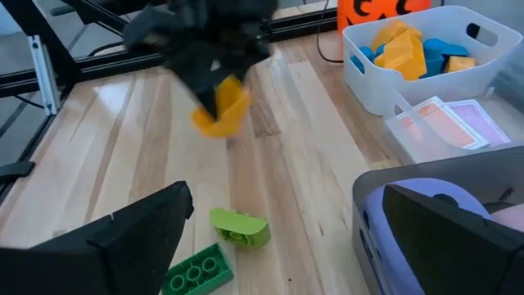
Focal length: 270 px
In this image, the depth of the green block seen at 242,229 is roughly 10.3 in.
Based on the photo, the length of the green block seen at 242,229 is estimated at 2.5 in.
